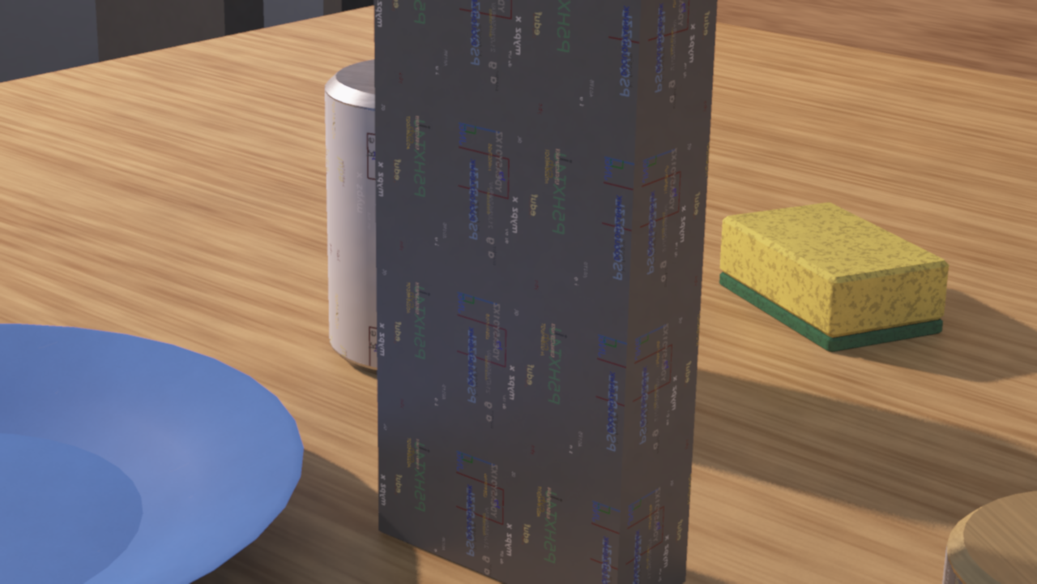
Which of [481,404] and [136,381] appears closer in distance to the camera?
[481,404]

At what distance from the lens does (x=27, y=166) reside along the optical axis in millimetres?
969

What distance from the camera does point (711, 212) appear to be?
0.918 meters

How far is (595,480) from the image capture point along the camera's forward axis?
534 mm

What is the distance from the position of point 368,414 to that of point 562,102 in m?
0.213

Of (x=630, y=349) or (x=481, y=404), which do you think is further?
(x=481, y=404)

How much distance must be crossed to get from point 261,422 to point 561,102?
180mm

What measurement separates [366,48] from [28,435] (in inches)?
24.41

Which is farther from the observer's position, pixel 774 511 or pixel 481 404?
pixel 774 511

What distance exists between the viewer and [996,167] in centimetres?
99.9

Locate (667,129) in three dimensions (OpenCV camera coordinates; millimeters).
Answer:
(40, -44, 505)

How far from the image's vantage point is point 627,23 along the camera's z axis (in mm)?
486

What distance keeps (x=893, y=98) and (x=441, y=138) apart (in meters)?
0.649

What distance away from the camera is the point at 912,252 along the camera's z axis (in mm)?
768

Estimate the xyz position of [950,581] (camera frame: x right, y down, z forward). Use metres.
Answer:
(0.120, 0.080, 0.522)

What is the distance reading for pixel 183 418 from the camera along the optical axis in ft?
2.116

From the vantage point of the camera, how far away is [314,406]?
2.266 ft
